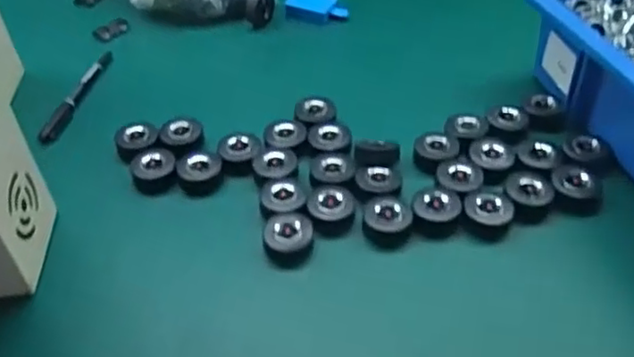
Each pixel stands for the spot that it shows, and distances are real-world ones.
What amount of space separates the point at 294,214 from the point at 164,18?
1.183 feet

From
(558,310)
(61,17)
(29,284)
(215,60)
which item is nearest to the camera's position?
(29,284)

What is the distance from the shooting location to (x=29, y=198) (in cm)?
45.2

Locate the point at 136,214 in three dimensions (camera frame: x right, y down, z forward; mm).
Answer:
(-149, 30, 522)

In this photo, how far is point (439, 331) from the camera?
1.789ft

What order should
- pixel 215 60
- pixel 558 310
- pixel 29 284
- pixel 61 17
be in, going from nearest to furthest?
pixel 29 284, pixel 558 310, pixel 215 60, pixel 61 17

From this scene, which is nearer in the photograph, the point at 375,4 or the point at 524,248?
the point at 524,248

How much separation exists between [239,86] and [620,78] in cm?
43.0

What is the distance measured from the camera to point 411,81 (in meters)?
0.82

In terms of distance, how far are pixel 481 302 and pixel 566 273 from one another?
0.240 ft

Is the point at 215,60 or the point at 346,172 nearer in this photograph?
the point at 346,172

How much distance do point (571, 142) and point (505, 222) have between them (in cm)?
10.9

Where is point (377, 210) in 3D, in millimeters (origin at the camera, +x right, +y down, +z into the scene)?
(46, 24, 479)

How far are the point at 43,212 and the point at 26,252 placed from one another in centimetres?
4.1

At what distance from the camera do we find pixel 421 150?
53.0 centimetres

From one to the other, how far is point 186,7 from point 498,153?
0.38 meters

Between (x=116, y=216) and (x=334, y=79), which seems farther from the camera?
(x=334, y=79)

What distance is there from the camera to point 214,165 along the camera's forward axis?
52.3 centimetres

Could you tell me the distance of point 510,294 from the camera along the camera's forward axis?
52.1cm

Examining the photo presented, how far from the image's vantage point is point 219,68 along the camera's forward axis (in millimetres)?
742

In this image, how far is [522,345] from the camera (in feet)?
1.70

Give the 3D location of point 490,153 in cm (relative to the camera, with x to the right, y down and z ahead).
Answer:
(14.2, -2.0, 51.8)

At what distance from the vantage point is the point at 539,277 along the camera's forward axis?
0.51 meters
